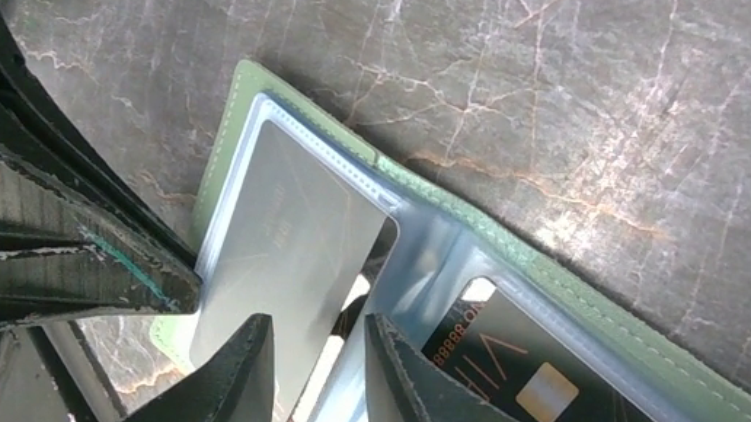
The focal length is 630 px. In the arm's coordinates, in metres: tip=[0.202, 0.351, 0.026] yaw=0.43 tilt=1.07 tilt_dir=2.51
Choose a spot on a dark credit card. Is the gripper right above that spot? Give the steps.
Dark credit card: at (488, 347)
Spot straight below the gripper: (340, 323)
Gap right in the image ~ 0.039 m
Gap up in the image ~ -0.002 m
Image right, in the arm's axes = (cos(yaw), sin(yaw)) = (cos(0.43), sin(0.43)) = (0.909, 0.417)
Image up, in the arm's axes = (-sin(yaw), cos(yaw)) = (-0.417, 0.909)
Move = gap right * image right + gap up * image up = 0.039 * (0.909, 0.417) + (-0.002) * (-0.417, 0.909) = (0.036, 0.014) m
Goal = tip + move = (0.202, 0.351) + (0.036, 0.014) = (0.238, 0.365) m
Distance to move = sqrt(0.036**2 + 0.014**2) = 0.039 m
Lined up (within 0.02 m)? 0.039 >= 0.02, so no
